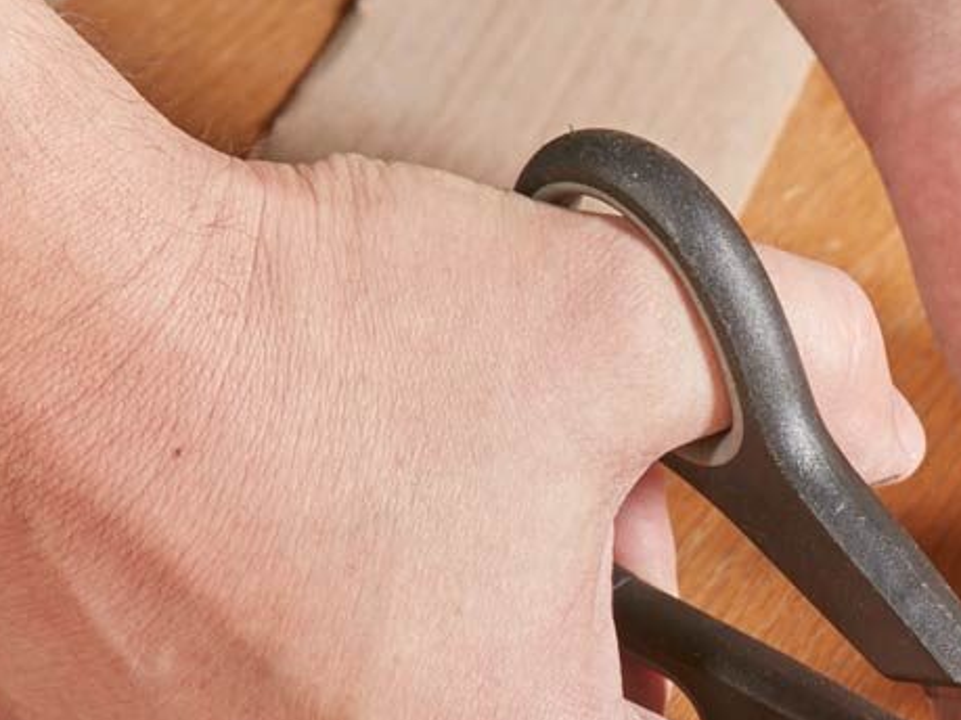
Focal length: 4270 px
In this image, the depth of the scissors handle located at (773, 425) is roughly 55.6 centimetres.
